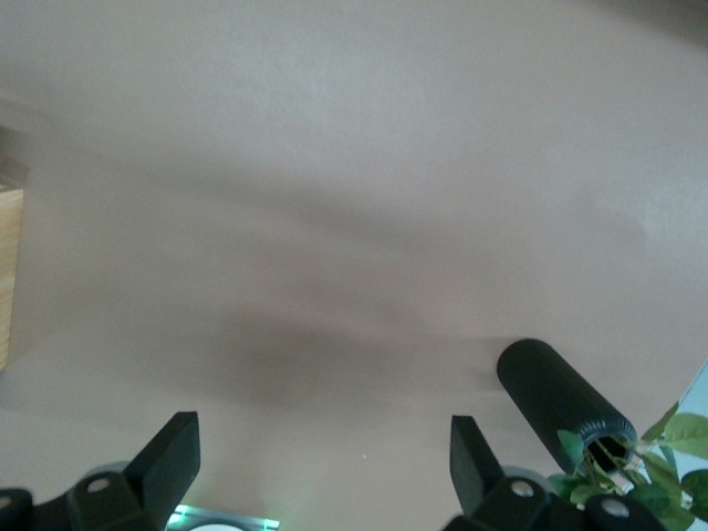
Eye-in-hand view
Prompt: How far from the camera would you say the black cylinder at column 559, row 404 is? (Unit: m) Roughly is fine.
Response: 0.51 meters

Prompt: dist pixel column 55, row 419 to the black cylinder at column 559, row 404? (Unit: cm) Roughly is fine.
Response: 69 centimeters

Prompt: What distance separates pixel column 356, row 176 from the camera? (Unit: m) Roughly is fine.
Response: 0.55 meters

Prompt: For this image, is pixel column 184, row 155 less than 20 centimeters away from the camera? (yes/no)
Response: no

